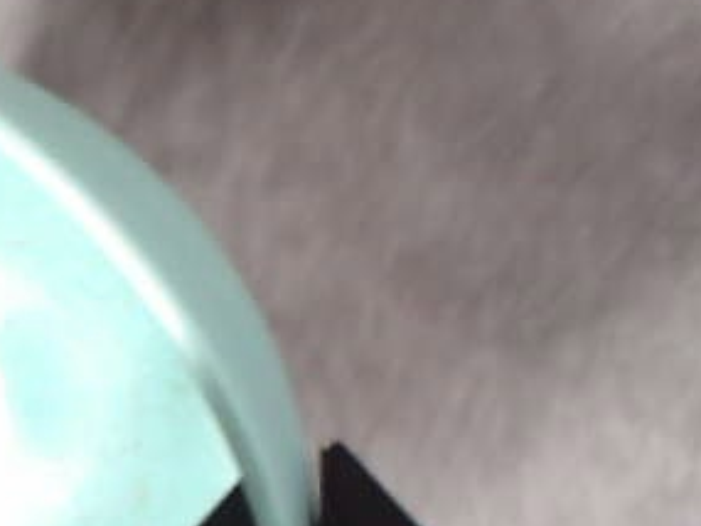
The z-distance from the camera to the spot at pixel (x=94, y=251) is 5 in.
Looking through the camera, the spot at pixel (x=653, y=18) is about 7 in away.
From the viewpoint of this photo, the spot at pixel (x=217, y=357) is 3 in away.
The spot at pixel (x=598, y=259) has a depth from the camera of 7 in.
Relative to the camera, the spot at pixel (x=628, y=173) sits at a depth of 7 in.
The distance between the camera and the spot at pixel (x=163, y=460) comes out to 6 in.
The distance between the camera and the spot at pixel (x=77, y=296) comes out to 6 in.
